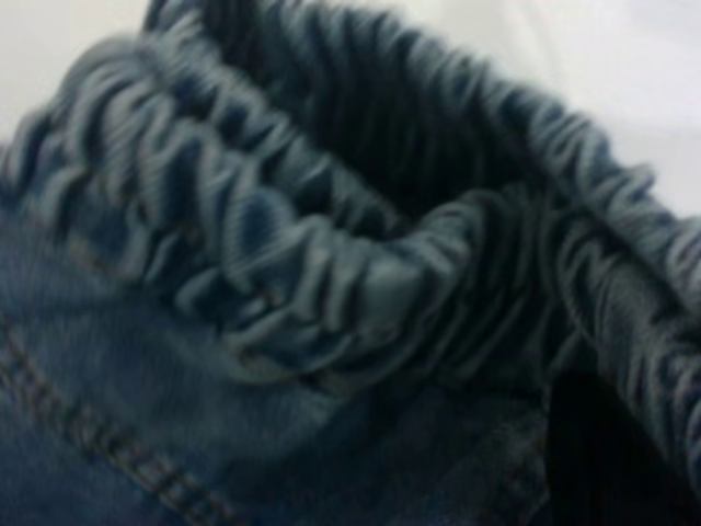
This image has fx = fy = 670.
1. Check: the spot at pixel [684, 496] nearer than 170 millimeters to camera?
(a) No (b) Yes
b
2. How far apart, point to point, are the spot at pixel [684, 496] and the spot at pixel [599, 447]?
14 millimeters
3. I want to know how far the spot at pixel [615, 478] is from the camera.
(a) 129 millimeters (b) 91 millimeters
b
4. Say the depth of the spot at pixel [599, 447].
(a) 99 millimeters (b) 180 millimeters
a
